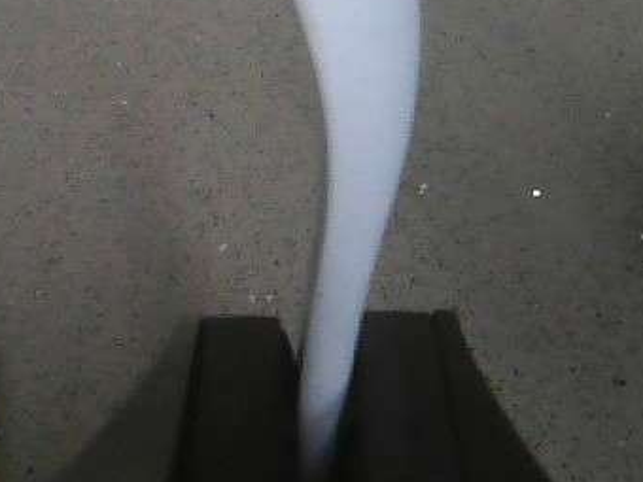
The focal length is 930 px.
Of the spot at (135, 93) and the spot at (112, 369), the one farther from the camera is the spot at (135, 93).
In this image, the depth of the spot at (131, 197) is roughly 47.9 centimeters.
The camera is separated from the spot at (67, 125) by 51.4 centimeters.
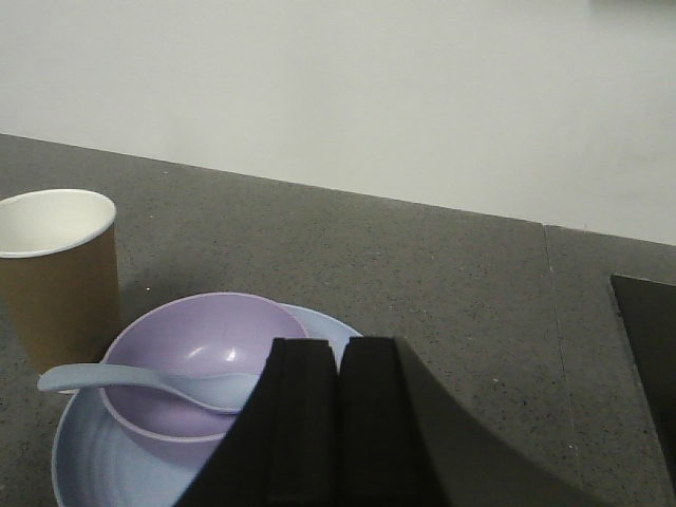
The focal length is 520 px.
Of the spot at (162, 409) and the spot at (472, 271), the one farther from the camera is the spot at (472, 271).
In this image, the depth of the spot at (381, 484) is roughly 7.5 centimeters.
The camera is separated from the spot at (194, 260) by 54.9 centimeters.
